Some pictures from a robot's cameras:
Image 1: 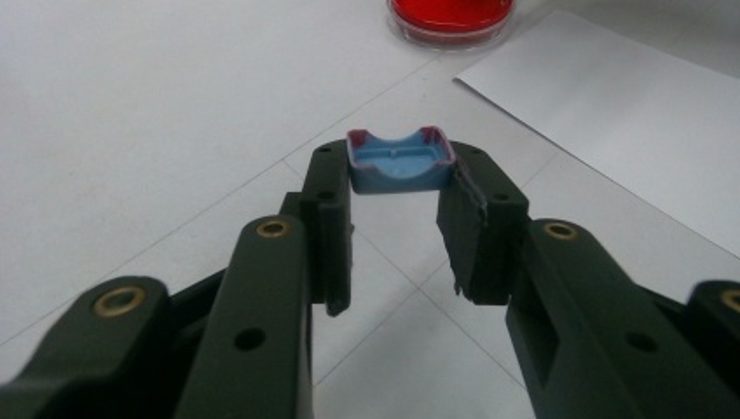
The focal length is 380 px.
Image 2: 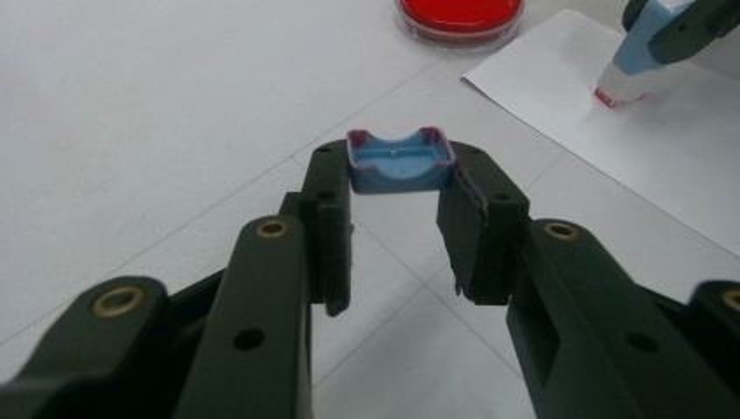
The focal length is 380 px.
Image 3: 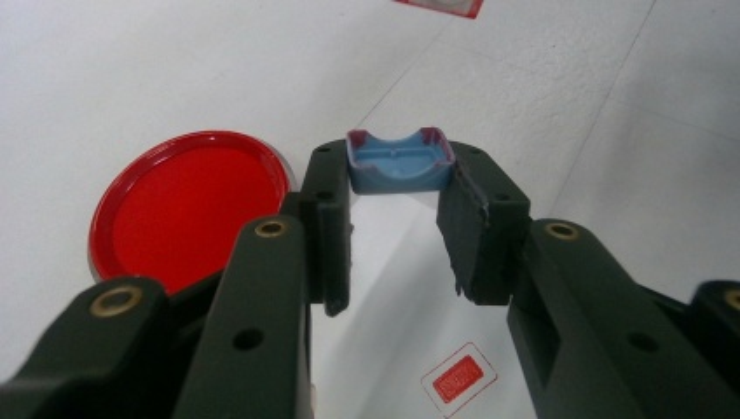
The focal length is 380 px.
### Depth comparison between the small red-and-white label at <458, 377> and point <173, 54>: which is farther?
point <173, 54>

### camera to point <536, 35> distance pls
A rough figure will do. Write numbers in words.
two hundred seven millimetres

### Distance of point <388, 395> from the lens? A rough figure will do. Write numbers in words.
one hundred eighteen millimetres

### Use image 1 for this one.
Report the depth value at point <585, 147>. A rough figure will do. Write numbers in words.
one hundred eighty-three millimetres

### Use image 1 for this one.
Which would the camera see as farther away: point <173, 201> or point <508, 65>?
point <508, 65>

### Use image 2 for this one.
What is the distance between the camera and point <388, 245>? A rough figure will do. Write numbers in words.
one hundred sixty millimetres

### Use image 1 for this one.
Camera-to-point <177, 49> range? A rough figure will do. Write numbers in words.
two hundred forty-one millimetres

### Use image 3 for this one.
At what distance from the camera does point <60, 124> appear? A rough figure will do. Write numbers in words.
one hundred ninety-two millimetres

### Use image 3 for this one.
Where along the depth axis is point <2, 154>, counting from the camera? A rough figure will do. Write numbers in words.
one hundred eighty-three millimetres

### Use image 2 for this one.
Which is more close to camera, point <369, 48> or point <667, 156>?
point <667, 156>

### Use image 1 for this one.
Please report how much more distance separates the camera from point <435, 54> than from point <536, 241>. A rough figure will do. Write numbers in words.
one hundred fifty-five millimetres

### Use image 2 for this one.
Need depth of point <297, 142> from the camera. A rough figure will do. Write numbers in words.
one hundred ninety-four millimetres

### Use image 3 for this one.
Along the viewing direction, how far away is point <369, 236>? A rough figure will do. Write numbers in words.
one hundred forty-eight millimetres

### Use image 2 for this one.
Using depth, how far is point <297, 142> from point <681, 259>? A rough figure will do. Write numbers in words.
one hundred seventy-seven millimetres

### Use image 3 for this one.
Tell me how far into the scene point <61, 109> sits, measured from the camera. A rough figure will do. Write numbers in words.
one hundred ninety-eight millimetres

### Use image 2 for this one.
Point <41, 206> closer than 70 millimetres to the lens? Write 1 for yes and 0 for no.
0

